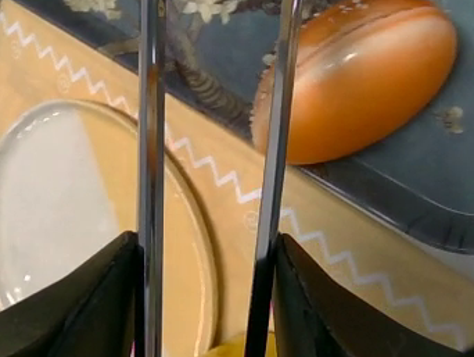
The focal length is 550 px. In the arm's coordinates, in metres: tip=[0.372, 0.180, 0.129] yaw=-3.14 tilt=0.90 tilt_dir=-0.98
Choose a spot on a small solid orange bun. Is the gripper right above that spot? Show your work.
Small solid orange bun: at (376, 57)
Spot straight below the gripper: (346, 193)
Error right in the image: about 0.023 m
Error up in the image: about 0.053 m
Image right, in the arm's axes = (cos(yaw), sin(yaw)) = (cos(-3.14), sin(-3.14)) = (-1.000, -0.002)
Image up, in the arm's axes = (-sin(yaw), cos(yaw)) = (0.002, -1.000)
Move = error right * image right + error up * image up = 0.023 * (-1.000, -0.002) + 0.053 * (0.002, -1.000) = (-0.023, -0.053) m
Goal = tip + move = (0.372, 0.180) + (-0.023, -0.053) = (0.349, 0.127) m
Distance to move = sqrt((-0.023)^2 + (-0.053)^2) = 0.058 m
Lined up (within 0.02 m)? 0.058 >= 0.02, so no
